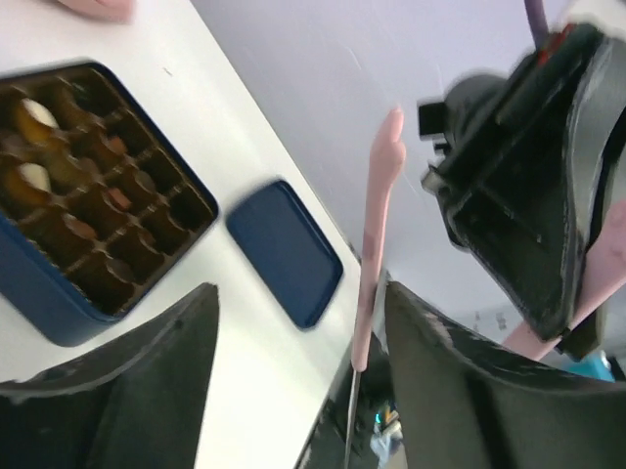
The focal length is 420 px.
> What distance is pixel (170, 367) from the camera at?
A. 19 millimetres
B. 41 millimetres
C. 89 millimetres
C
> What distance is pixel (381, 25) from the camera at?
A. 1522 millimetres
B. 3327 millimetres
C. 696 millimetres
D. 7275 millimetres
C
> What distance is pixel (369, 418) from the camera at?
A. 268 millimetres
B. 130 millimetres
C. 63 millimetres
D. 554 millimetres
D
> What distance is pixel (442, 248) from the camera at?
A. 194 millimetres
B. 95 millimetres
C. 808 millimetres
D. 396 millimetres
C
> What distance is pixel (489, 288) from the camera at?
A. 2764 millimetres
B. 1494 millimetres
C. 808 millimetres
C
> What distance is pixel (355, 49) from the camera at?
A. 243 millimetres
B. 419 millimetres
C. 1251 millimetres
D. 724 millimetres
D
